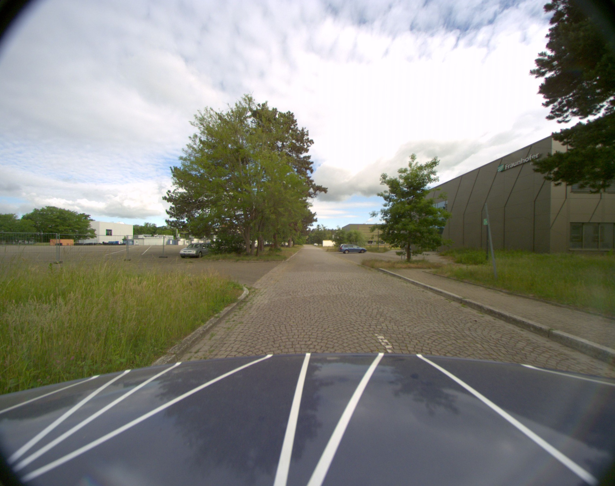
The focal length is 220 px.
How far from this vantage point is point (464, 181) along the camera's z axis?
2657 centimetres

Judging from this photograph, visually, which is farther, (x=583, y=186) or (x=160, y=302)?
(x=583, y=186)

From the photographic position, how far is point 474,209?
82.0ft

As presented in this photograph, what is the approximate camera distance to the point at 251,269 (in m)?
13.2

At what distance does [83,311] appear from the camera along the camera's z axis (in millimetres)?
3166

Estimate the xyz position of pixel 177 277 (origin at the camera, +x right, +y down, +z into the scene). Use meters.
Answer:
(-3.77, 0.91, 6.19)

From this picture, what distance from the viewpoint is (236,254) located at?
1955 centimetres

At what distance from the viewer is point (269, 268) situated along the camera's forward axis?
46.0 ft

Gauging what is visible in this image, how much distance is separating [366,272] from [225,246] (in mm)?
13742

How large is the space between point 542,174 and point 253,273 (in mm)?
13481

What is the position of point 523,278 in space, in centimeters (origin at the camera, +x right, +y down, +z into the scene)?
(748, 114, 754)

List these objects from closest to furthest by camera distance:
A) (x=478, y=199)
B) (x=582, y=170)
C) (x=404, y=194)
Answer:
(x=582, y=170), (x=404, y=194), (x=478, y=199)

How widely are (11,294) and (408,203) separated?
17063 mm

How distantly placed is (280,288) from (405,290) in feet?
15.4

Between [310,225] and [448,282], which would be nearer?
[448,282]

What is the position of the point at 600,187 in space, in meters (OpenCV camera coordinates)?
(10.28, -2.05, 7.62)

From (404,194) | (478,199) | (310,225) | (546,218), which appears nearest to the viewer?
(404,194)

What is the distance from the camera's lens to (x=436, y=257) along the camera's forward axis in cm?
2319

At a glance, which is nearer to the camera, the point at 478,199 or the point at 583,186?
the point at 583,186

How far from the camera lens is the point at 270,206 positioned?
1555 centimetres

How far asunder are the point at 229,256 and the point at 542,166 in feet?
62.6

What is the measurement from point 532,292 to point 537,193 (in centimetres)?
1841

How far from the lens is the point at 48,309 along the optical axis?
331cm
